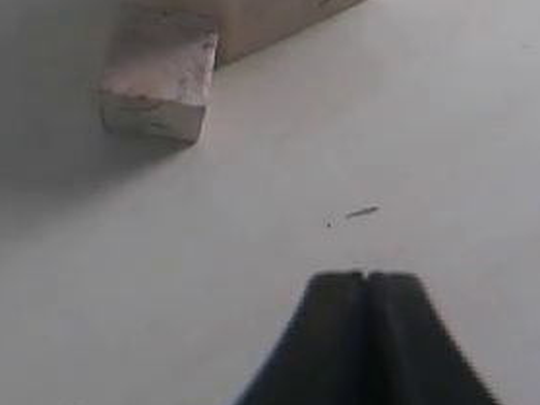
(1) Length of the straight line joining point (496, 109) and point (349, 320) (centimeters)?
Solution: 33 centimeters
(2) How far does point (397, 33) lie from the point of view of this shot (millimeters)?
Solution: 422 millimeters
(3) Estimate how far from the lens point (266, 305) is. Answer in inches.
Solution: 15 inches
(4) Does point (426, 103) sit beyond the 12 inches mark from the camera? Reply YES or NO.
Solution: YES
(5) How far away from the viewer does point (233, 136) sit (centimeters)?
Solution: 40 centimeters
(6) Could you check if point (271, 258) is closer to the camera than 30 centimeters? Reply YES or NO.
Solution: NO
